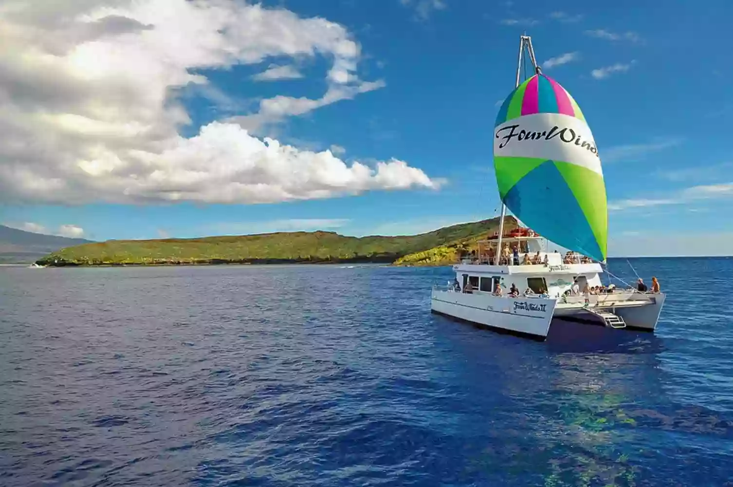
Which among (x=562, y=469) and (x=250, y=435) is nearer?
(x=562, y=469)

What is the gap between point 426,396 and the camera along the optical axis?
19.2 meters

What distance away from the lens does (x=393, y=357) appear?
26.6m

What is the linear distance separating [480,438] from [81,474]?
428 inches

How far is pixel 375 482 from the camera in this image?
39.4 feet

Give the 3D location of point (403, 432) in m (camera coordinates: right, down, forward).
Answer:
(1.15, 5.81, 15.20)

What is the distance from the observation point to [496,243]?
3878 cm

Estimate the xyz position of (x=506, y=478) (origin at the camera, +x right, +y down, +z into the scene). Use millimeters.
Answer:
(3431, 5758, 12102)

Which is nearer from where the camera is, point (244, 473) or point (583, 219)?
point (244, 473)

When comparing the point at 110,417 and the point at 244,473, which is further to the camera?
the point at 110,417

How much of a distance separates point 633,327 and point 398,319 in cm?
1805

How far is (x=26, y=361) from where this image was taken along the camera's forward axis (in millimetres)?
27578

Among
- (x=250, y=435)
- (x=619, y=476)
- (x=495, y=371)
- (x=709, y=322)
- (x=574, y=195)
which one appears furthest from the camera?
(x=709, y=322)

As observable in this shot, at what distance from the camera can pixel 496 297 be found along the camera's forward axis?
31234 millimetres

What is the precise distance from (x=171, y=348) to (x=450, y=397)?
19.1 m

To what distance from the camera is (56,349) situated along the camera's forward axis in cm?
3073

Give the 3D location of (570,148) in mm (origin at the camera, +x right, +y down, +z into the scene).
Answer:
(12413, -5769, 30078)

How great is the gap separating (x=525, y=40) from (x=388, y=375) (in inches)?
1127

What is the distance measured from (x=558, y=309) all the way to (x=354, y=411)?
51.7 feet

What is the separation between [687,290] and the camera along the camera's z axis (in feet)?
221

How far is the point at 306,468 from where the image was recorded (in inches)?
504

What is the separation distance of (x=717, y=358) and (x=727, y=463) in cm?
1525

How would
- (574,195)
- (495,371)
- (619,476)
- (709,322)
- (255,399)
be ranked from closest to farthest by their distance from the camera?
(619,476), (255,399), (495,371), (574,195), (709,322)
